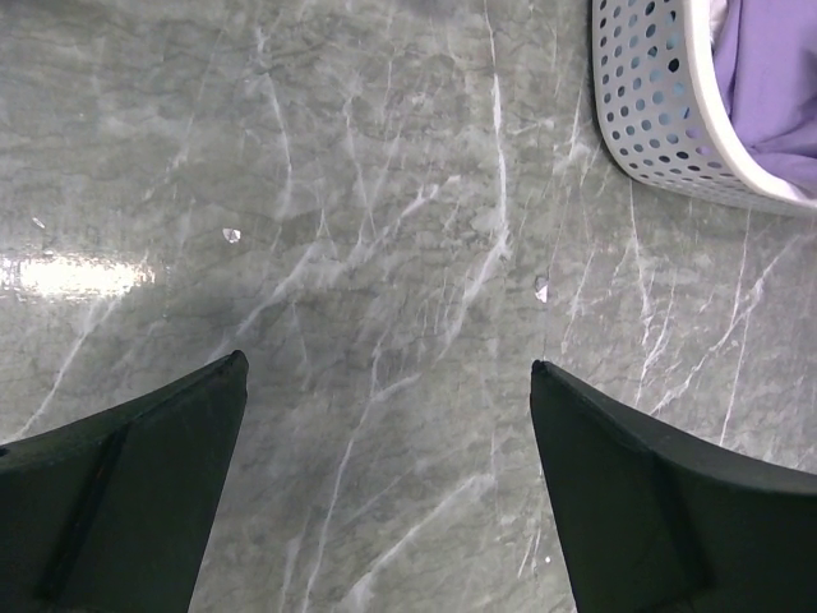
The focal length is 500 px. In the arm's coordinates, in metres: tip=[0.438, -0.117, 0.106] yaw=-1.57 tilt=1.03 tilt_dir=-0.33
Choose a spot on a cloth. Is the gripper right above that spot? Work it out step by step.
Cloth: pixel (767, 41)
Where the gripper would land: (299, 358)
Gap right in the picture: about 0.243 m
Gap up in the picture: about 0.184 m
Picture right, in the arm's axes = (cos(yaw), sin(yaw)) = (cos(-1.57), sin(-1.57)) = (0.001, -1.000)
Picture up, in the arm's axes = (-sin(yaw), cos(yaw)) = (1.000, 0.001)
Move = gap right * picture right + gap up * picture up = 0.243 * (0.001, -1.000) + 0.184 * (1.000, 0.001) = (0.184, -0.243) m
Target = tip + move = (0.438, -0.117) + (0.184, -0.243) = (0.622, -0.360) m
Distance to move = sqrt(0.184^2 + (-0.243)^2) = 0.305 m
Lined up (within 0.02 m)? 0.305 >= 0.02, so no
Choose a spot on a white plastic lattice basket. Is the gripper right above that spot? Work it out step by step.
White plastic lattice basket: pixel (670, 137)
Where the gripper would land: (299, 358)
Gap right in the picture: about 0.177 m
Gap up in the picture: about 0.119 m
Picture right, in the arm's axes = (cos(yaw), sin(yaw)) = (cos(-1.57), sin(-1.57)) = (0.001, -1.000)
Picture up, in the arm's axes = (-sin(yaw), cos(yaw)) = (1.000, 0.001)
Move = gap right * picture right + gap up * picture up = 0.177 * (0.001, -1.000) + 0.119 * (1.000, 0.001) = (0.119, -0.177) m
Target = tip + move = (0.438, -0.117) + (0.119, -0.177) = (0.557, -0.294) m
Distance to move = sqrt(0.119^2 + (-0.177)^2) = 0.213 m
Lined up (within 0.02 m)? 0.213 >= 0.02, so no
